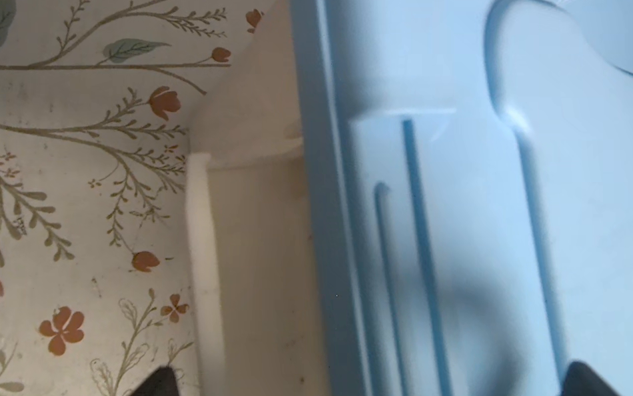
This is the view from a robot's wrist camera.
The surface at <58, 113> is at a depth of 8 in.
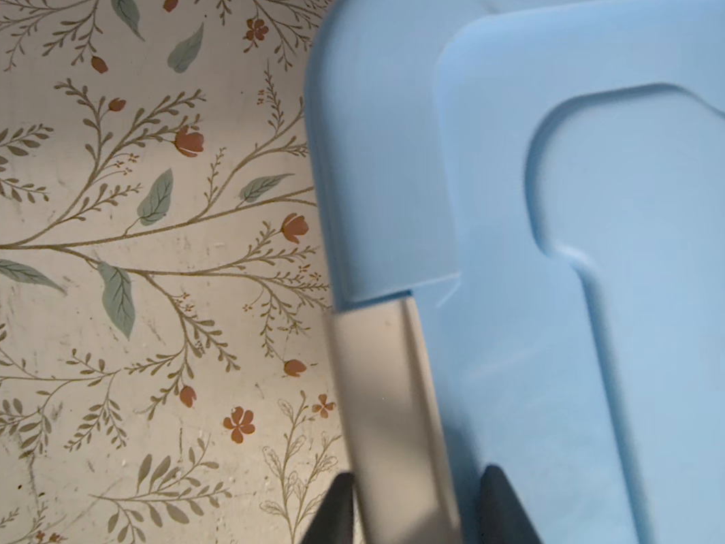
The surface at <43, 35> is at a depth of 11 in.
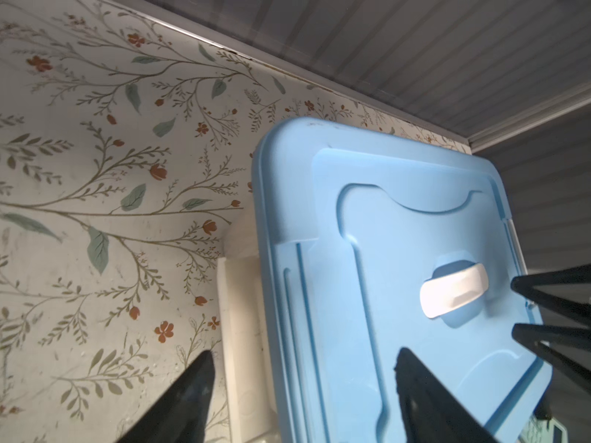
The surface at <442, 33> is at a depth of 16 in.
